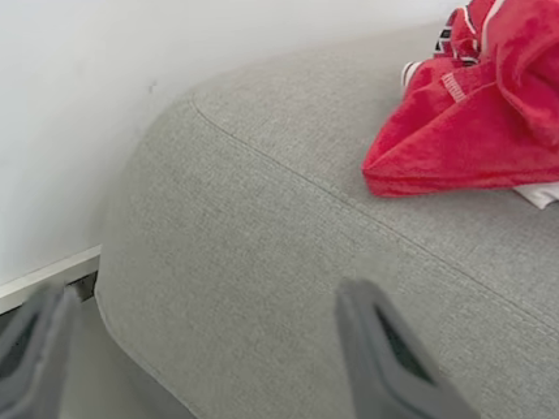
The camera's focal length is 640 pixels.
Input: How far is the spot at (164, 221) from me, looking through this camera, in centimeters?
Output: 47.0 cm
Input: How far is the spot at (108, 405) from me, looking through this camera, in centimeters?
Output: 61.3 cm
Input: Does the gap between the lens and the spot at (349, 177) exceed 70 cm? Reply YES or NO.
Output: NO
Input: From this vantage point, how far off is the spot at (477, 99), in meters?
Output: 0.382 m
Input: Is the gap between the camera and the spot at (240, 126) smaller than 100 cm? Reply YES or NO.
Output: YES
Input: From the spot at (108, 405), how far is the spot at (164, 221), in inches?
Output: 9.9 in
